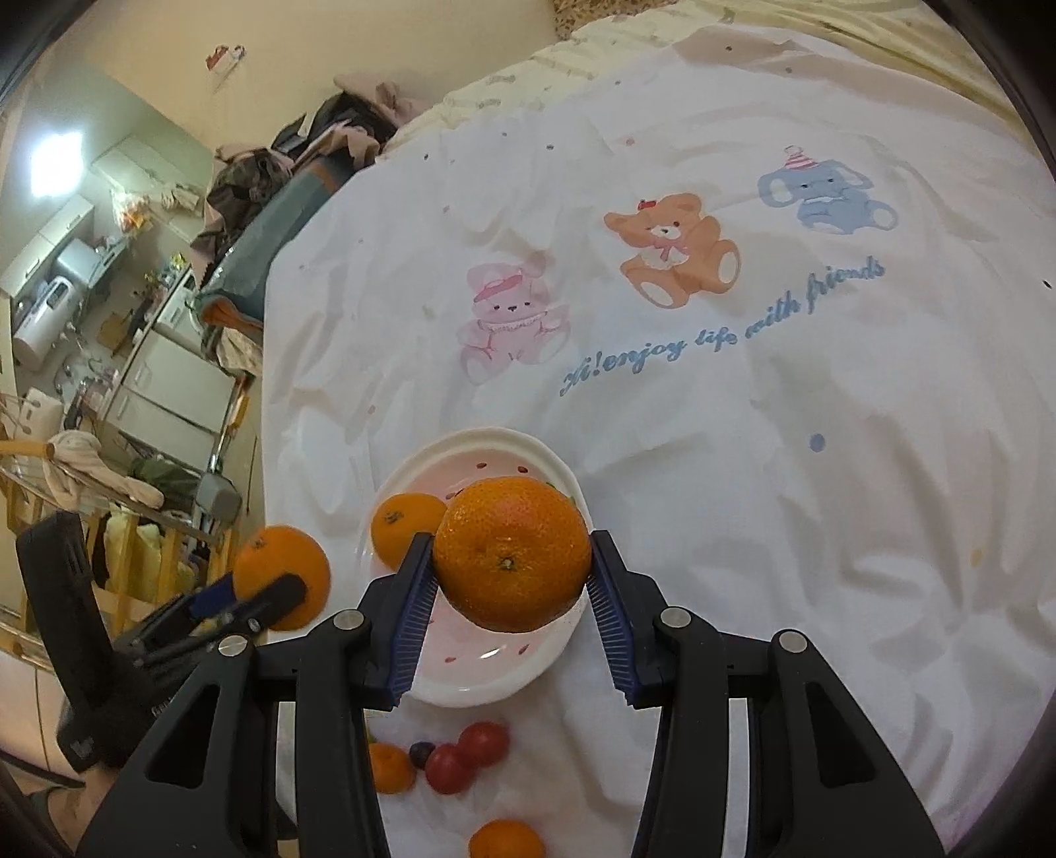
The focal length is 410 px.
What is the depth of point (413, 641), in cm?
8.1
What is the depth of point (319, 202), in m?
0.658
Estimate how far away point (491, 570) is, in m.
0.097
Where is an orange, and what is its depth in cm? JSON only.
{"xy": [511, 549], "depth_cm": 9.8}
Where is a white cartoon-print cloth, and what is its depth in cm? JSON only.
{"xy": [753, 275], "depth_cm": 24.0}
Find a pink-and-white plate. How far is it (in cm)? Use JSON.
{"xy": [470, 665], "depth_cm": 24.0}
